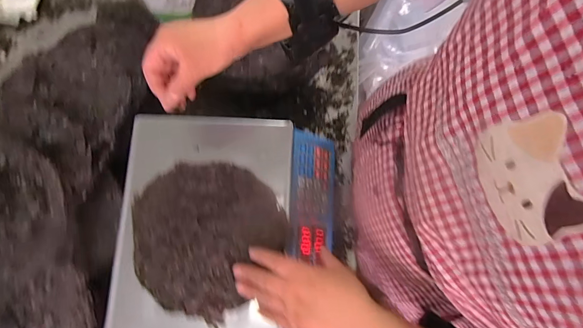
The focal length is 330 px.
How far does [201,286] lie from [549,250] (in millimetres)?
364

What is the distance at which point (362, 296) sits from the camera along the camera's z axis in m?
0.334

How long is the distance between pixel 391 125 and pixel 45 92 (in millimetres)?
500

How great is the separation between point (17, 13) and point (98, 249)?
0.602 m

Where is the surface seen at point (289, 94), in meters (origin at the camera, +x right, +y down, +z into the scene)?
(-0.004, -0.140, 0.666)

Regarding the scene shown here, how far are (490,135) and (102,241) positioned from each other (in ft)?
1.582

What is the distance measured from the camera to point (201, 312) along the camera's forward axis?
411mm

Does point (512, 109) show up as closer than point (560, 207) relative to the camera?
No

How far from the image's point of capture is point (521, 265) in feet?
0.612

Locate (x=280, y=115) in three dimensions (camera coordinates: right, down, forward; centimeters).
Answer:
(-2.2, -9.6, 65.1)

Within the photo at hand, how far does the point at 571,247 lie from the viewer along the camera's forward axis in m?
0.157

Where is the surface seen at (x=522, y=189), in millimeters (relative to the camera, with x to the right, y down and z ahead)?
(124, 14, 177)

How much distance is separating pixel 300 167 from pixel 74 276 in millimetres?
326

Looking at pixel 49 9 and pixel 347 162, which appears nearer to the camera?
pixel 347 162

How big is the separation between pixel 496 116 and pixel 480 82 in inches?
1.00

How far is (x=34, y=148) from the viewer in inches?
16.59

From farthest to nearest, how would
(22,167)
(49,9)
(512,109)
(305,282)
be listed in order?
(49,9), (22,167), (305,282), (512,109)

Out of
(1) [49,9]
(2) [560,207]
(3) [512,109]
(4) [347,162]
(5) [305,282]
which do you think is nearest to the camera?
(2) [560,207]

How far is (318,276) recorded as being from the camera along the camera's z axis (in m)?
0.357

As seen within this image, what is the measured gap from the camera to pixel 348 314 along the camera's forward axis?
0.323 metres

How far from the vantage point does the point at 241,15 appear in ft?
1.129

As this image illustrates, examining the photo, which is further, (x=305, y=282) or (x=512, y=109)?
(x=305, y=282)

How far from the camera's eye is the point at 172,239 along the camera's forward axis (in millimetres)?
426
